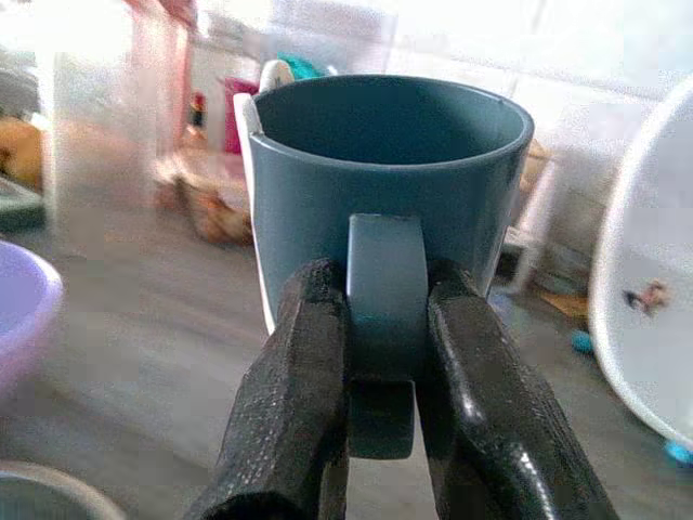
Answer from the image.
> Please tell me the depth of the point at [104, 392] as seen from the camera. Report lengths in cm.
23.5 centimetres
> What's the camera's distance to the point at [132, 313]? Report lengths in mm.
308 millimetres
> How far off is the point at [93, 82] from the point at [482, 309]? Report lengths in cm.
34.9 centimetres
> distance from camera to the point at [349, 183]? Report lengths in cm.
8.7 centimetres
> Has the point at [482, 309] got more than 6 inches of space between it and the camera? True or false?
false
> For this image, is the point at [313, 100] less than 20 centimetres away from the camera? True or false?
true
